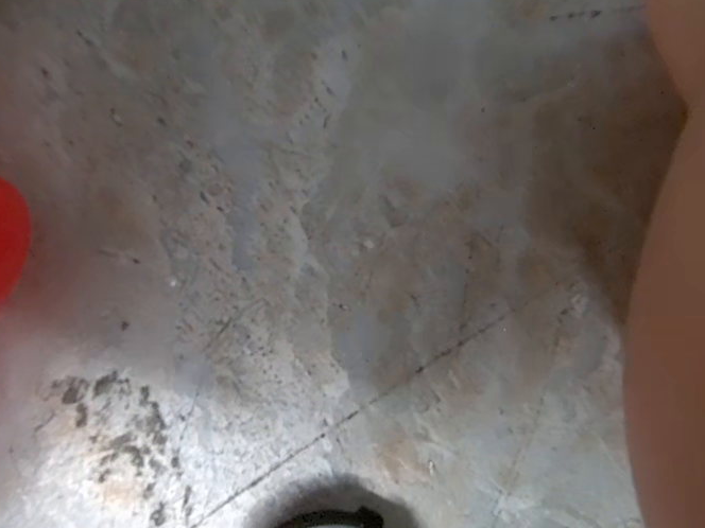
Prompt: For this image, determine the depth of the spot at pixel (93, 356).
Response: Maybe 4.7 inches.

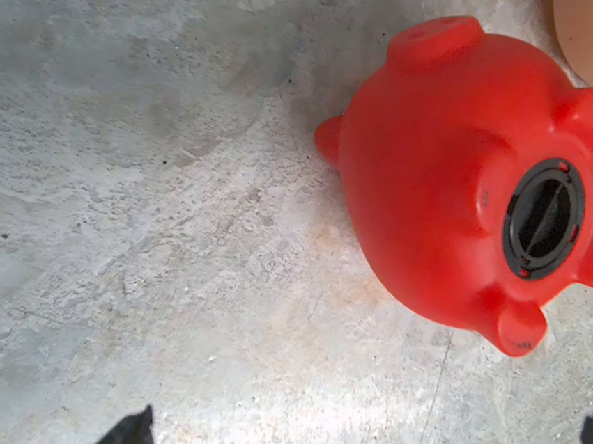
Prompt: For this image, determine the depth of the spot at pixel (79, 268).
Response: Maybe 8.2 inches.

